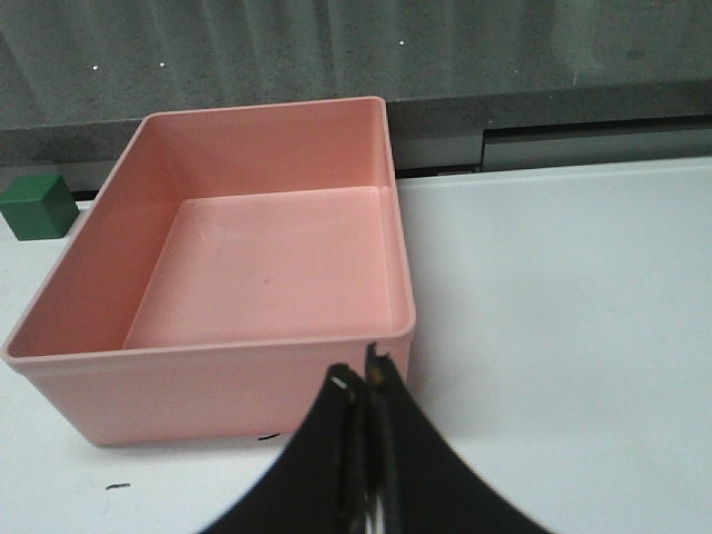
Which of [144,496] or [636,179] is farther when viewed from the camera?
[636,179]

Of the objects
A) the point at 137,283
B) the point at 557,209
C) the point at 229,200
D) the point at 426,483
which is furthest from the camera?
the point at 229,200

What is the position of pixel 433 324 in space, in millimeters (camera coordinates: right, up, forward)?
(65, -56, 439)

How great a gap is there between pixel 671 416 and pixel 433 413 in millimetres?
155

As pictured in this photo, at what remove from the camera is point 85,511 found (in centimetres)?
34.3

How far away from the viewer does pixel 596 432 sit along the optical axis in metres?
0.36

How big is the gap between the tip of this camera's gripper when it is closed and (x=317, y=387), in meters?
0.22

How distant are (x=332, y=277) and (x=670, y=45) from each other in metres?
0.46

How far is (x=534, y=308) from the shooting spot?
0.45 metres

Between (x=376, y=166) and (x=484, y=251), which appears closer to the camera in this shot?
(x=484, y=251)

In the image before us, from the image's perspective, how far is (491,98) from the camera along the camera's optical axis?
0.55 metres

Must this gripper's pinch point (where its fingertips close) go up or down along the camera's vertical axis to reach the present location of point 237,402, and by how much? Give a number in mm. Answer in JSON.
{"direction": "down", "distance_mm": 60}

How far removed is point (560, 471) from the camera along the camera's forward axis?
1.117 ft

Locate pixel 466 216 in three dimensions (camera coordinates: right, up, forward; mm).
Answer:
(114, 38, 546)

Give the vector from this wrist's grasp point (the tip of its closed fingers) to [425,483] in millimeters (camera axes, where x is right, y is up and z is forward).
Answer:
(6, 2, -45)

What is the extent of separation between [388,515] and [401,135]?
0.54 meters

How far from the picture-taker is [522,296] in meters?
0.46

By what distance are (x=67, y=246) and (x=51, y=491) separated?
16.1cm

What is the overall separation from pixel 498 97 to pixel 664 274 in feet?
0.73

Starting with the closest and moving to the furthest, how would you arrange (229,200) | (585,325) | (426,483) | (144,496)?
(426,483)
(144,496)
(585,325)
(229,200)

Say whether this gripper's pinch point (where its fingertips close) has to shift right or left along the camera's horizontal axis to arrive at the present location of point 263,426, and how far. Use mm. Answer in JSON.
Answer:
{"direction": "left", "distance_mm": 62}

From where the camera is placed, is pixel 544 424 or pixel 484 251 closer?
pixel 544 424

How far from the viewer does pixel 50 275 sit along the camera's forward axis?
0.36 meters

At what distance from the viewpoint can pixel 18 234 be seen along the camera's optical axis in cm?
56.5

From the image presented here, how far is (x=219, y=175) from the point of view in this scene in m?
0.58

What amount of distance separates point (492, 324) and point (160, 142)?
1.198ft

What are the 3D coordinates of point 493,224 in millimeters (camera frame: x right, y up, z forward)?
(137, 29, 534)
